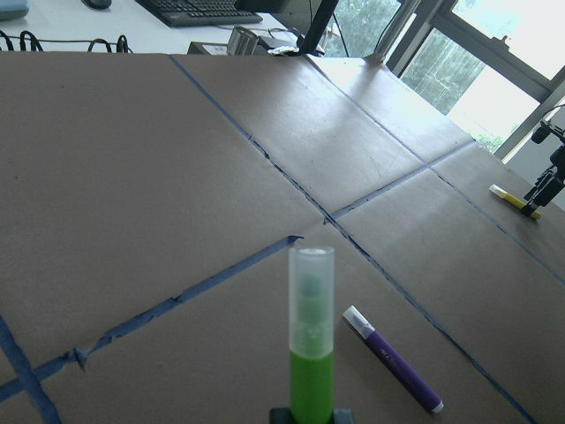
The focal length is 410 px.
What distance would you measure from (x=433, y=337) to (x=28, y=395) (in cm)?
41.9

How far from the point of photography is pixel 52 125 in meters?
0.461

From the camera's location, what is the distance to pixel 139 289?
367mm

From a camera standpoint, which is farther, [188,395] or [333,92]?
[333,92]

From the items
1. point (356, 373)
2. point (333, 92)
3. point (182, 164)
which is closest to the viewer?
point (356, 373)

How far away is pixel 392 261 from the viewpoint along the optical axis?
0.574 m

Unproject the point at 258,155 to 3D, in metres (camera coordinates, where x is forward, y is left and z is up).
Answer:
(0.611, 0.037, 0.088)

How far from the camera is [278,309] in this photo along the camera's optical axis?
0.422 metres

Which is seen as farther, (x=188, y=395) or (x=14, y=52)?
(x=14, y=52)

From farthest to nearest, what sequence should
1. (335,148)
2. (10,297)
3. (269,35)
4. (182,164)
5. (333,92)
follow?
(269,35)
(333,92)
(335,148)
(182,164)
(10,297)

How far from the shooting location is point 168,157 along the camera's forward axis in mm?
512

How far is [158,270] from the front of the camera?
39.0 centimetres

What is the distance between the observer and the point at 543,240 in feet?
2.876

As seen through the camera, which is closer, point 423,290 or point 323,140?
point 423,290

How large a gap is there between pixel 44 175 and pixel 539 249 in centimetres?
88.3

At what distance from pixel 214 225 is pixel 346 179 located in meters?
0.289

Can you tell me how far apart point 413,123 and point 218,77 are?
54.0cm

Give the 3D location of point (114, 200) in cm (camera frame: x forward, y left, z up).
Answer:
(42.7, 17.5, 1.5)

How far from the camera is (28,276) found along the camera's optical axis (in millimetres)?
330

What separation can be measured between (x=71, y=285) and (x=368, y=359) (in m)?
0.295

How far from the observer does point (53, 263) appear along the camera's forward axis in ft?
1.142

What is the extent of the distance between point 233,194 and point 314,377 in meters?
0.392

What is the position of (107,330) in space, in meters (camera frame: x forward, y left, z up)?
(0.328, 0.140, -0.093)
